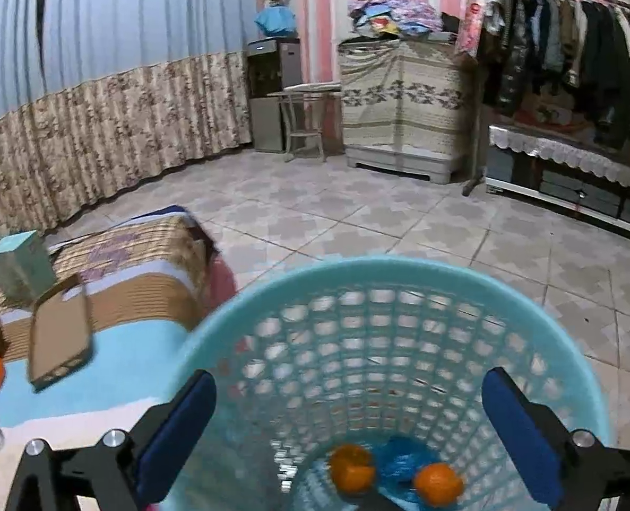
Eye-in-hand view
Operator: From where this photo was taken, how far away is the blue wrapper seen at 399,457? Tell me briefly.
Robot: Looks like 0.29 meters.
